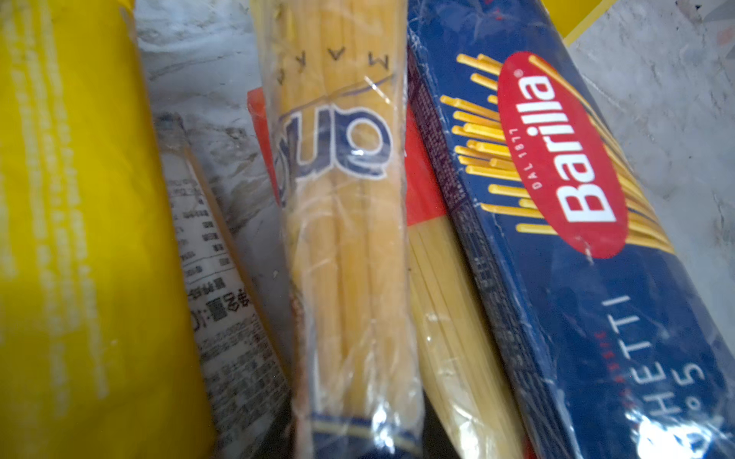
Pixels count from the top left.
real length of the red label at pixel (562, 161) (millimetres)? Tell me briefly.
Best guess, 88 mm.

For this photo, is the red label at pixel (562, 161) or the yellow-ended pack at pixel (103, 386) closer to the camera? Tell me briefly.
The yellow-ended pack, by the look of it.

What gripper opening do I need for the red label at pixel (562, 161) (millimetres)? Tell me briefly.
37 mm or so.

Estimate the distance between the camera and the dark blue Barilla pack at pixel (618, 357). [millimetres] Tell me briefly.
86 mm.

